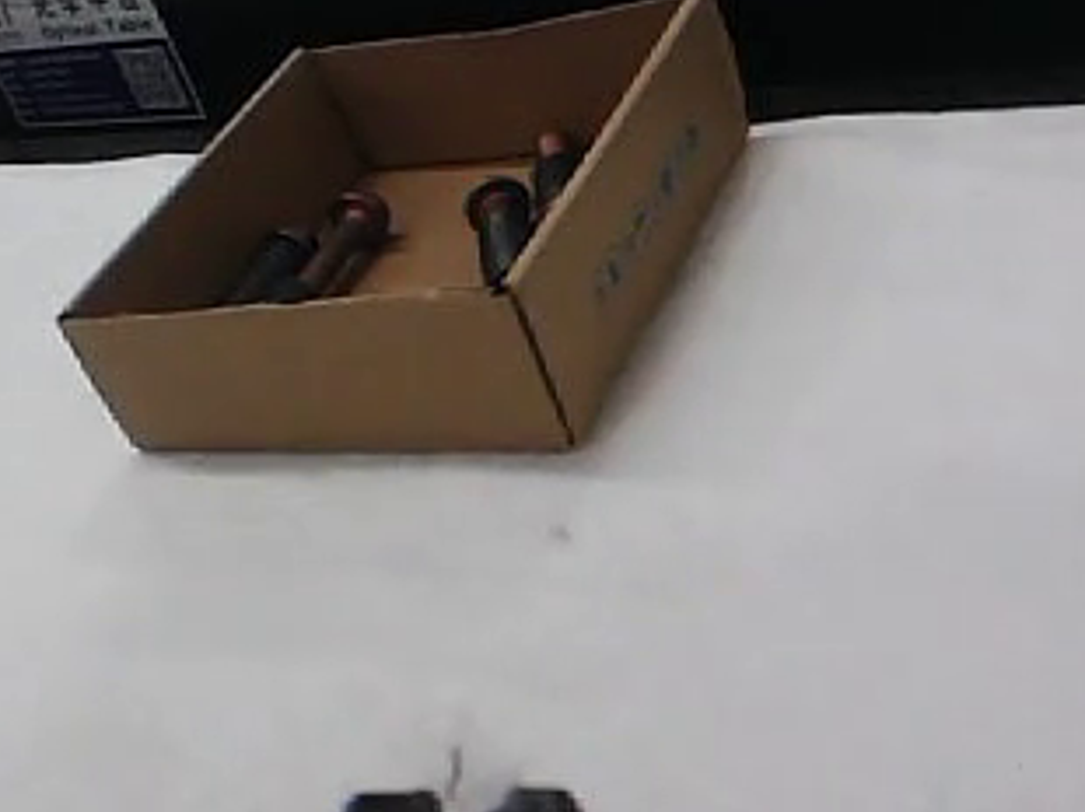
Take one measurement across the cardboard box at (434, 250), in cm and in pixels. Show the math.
Real size ≈ 17.8 cm
Endpoints: (68, 308), (707, 207)
Size in the image = √((707 - 68)² + (308 - 207)²) = 647 px
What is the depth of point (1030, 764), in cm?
30.9
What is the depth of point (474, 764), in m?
0.35
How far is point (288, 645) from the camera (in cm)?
40.1
